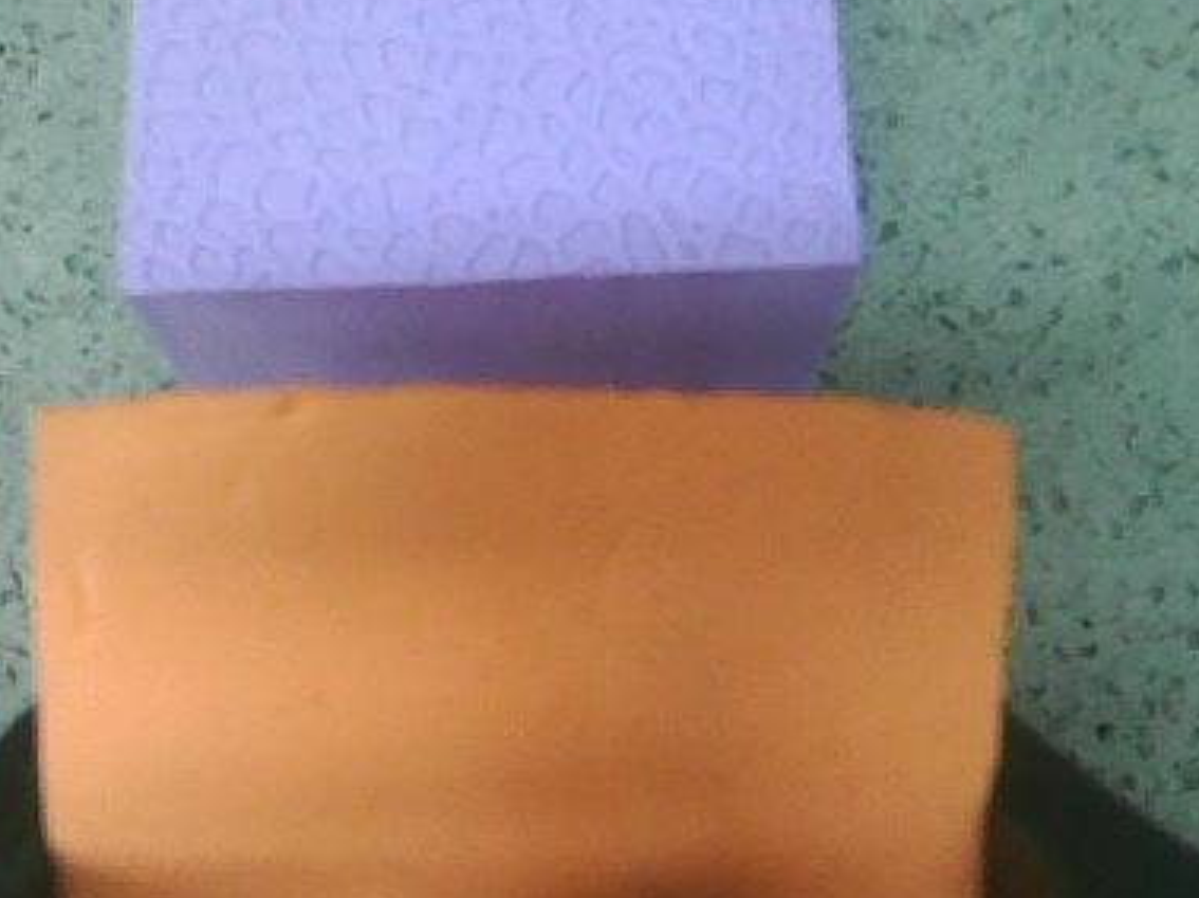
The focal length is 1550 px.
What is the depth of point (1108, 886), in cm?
8.2
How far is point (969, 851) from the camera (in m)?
0.090
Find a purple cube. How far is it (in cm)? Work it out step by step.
Location: (486, 68)
Opposite edges: (134, 42), (835, 42)
Apparent span = 835 − 134 = 701 px
Actual span ≈ 5.9 cm
Distance = focal length × actual span ÷ apparent span = 1550 × 5.9 ÷ 701 = 13.0 cm
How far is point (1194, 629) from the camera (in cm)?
17.1
